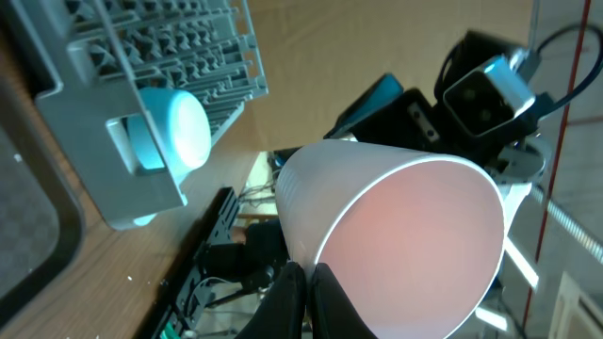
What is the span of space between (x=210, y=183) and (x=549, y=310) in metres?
4.61

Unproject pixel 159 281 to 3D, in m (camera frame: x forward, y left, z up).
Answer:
(0.426, 0.202, -0.156)

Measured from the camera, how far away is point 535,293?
3.52m

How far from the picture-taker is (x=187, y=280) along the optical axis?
1.471 ft

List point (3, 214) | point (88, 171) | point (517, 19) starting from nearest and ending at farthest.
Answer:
point (3, 214) < point (88, 171) < point (517, 19)

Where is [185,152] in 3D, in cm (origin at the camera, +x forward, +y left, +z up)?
(35.4, 13.8, 2.1)

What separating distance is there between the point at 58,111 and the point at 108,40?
89 mm

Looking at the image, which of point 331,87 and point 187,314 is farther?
point 331,87

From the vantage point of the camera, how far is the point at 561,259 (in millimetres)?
3350

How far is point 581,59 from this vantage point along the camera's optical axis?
266.6 cm

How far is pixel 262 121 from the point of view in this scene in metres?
0.95

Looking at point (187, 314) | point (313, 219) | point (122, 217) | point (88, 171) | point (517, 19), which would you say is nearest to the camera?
point (313, 219)

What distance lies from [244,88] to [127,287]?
18.42 inches

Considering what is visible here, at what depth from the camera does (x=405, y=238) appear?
0.13 metres

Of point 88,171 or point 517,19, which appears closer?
point 88,171

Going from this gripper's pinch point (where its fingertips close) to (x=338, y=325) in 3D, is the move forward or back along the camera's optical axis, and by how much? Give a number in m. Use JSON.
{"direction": "back", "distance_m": 0.037}

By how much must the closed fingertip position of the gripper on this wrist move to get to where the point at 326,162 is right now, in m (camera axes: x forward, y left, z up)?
(0.020, -0.009, 0.037)

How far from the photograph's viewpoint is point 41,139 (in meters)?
0.27

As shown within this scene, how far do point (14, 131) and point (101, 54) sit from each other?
98mm

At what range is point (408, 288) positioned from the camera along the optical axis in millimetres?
127

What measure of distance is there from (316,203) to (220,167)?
60.0 cm

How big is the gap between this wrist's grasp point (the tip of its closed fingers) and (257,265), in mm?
372

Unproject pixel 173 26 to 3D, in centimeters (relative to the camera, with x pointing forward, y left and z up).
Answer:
(51.5, 22.1, 24.3)

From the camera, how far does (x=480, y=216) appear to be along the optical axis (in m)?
0.11

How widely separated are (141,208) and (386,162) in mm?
322

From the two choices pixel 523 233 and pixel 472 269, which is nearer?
pixel 472 269

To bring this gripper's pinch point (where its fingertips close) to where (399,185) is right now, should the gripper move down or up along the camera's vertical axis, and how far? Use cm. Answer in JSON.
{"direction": "up", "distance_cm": 2.7}
